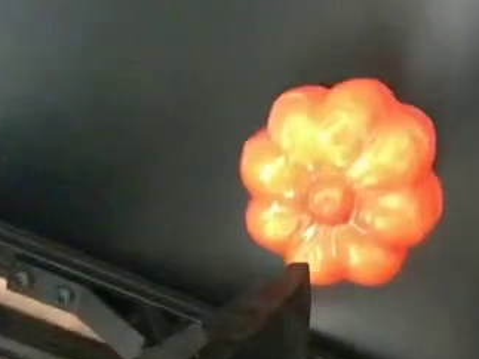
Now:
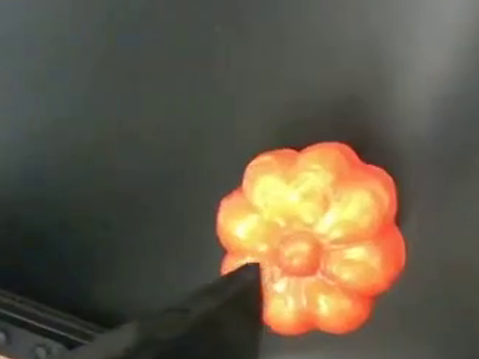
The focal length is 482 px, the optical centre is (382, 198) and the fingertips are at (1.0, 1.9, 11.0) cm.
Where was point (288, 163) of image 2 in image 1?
[318, 102]
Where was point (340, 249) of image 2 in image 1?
[373, 197]
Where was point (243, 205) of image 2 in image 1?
[268, 146]
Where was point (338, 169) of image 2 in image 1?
[373, 109]
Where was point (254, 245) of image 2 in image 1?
[280, 190]
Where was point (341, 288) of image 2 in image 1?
[374, 238]
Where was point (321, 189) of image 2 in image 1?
[354, 130]
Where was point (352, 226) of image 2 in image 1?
[386, 171]
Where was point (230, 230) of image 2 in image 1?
[255, 174]
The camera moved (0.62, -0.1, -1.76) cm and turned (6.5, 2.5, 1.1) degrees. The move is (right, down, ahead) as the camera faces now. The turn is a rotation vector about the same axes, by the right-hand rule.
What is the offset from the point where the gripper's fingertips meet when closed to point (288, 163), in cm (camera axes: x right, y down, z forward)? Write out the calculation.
Same point in image 1: (318, 102)
Lens distortion: small
Corrected for the turn = (318, 102) rotated by (-6.5, -2.5, -1.1) degrees = (296, 159)
Disparity in x = 296 - 288 = 8 px, too small to triangulate
Estimated depth: about 19.1 cm
Right of the camera = (x - centre x) * depth / focal length = (288 - 382) * 19.1 / 482 = -3.7 cm
Down from the camera = (y - centre y) * depth / focal length = (163 - 198) * 19.1 / 482 = -1.4 cm
Offset = (right, down, depth) - fingertips = (-3.7, -1.4, 19.1) - (1.0, 1.9, 11.0) = (-4.7, -3.3, 8.1) cm
Would closing now pinch that exact spot? no
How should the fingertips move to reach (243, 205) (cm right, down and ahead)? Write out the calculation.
Same point in image 1: (268, 146)
Lens distortion: small
Corrected for the turn = (268, 146) rotated by (-6.5, -2.5, -1.1) degrees = (246, 203)
Disparity in x = 246 - 243 = 3 px, too small to triangulate
Estimated depth: about 19.0 cm
Right of the camera = (x - centre x) * depth / focal length = (243 - 382) * 19.0 / 482 = -5.5 cm
Down from the camera = (y - centre y) * depth / focal length = (205 - 198) * 19.0 / 482 = 0.3 cm
Offset = (right, down, depth) - fingertips = (-5.5, 0.3, 19.0) - (1.0, 1.9, 11.0) = (-6.5, -1.6, 8.0) cm
Would closing now pinch that exact spot? no
